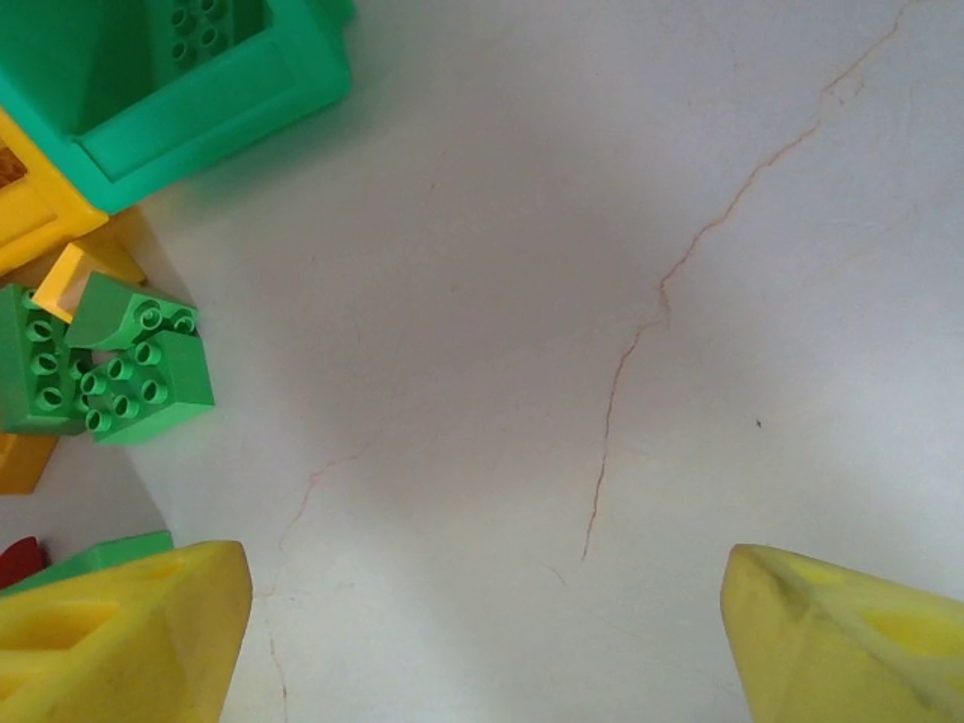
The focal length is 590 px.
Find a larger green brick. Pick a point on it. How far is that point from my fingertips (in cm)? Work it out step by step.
Where the fingertips would meet: at (487, 573), depth ~ 9.4 cm
Larger green brick: at (41, 372), depth ~ 24.8 cm
Forward = object depth - fingertip depth = 24.8 - 9.4 = 15.4 cm
Right of the fingertips ~ -18.7 cm
Down from the fingertips ~ -2.9 cm
Total distance = sqrt(forward**2 + right**2 + down**2) = sqrt(15.4**2 + (-18.7)**2 + (-2.9)**2) = 24.4 cm
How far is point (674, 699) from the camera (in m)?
0.165
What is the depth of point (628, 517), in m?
0.177
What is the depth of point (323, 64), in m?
0.201
